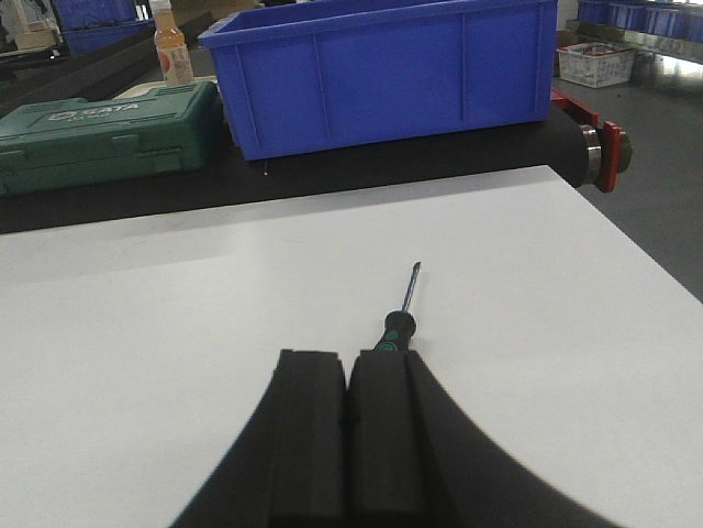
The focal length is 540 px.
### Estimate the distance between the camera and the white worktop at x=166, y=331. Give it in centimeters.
About 50.2 cm.

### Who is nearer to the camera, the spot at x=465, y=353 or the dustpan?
I don't see any dustpan in this image.

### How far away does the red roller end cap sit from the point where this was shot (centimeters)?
About 73.4 cm.

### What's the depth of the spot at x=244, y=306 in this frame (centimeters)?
About 52.3 cm.

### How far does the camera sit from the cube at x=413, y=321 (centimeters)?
I can't find the cube in this picture.

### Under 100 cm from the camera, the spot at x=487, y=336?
Yes.

